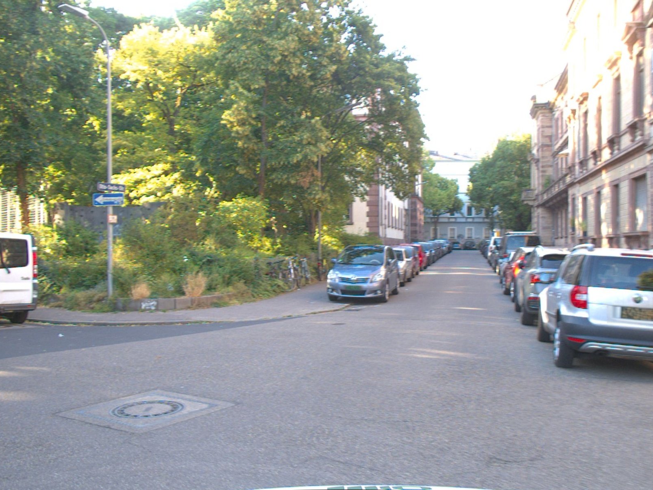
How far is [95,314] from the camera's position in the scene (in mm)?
16624

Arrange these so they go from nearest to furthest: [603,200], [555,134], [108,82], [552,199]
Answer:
[108,82], [603,200], [552,199], [555,134]

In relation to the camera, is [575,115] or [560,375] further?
[575,115]

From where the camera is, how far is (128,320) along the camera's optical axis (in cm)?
1509

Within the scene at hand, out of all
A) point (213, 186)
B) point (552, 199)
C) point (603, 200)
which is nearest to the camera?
point (213, 186)

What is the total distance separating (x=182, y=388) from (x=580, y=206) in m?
30.5

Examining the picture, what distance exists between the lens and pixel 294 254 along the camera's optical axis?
25462 mm

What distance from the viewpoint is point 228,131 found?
2687 centimetres

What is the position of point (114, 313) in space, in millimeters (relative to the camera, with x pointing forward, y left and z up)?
(16587, 5286, -1637)

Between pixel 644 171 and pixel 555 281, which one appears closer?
pixel 555 281

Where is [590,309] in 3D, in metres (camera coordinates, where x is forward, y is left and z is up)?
(8.54, -3.46, -0.81)

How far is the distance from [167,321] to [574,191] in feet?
90.6

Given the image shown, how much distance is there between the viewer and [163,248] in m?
18.2

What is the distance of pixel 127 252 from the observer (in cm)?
1937

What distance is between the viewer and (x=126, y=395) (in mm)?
7273

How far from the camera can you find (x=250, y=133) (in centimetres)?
2736

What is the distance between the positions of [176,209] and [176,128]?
78.5 ft

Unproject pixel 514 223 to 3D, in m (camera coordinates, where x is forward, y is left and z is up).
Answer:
(72.01, -20.74, 2.25)

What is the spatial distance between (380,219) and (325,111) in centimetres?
2497

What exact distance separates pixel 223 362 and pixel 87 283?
409 inches

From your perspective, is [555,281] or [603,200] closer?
[555,281]

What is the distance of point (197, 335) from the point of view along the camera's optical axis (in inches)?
496

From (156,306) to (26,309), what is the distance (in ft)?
9.99
